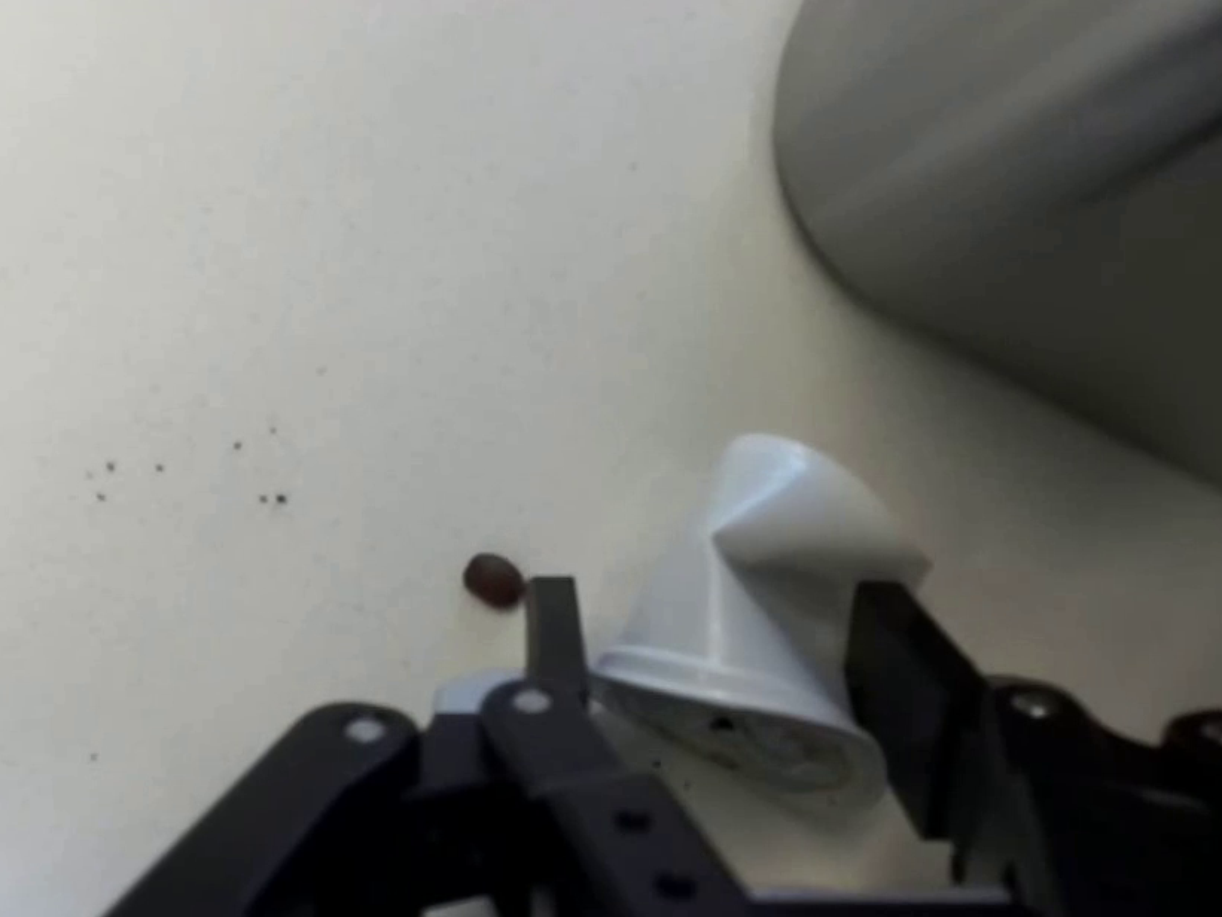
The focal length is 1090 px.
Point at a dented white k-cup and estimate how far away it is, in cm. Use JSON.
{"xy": [730, 596], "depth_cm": 15.4}
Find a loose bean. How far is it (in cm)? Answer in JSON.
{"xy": [493, 582], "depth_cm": 18.1}
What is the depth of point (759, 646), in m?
0.150
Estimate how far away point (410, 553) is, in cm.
18.1
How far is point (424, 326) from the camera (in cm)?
18.1
